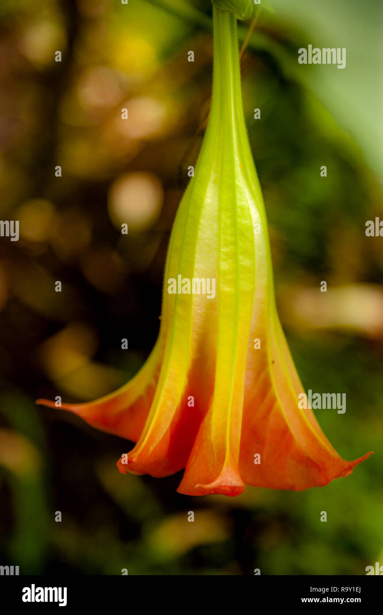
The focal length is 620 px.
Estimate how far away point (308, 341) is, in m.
0.327
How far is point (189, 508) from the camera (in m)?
0.334
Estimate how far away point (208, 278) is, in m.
0.254
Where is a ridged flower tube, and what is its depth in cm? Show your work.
Pixel: (216, 334)
Endpoints: (220, 9), (220, 493)
Apparent size = 493 - 9 = 484 px
Physical size ≈ 20.0 cm
Depth = focal length * physical size / apparent size = 620 * 20.0 / 484 = 25.6 cm
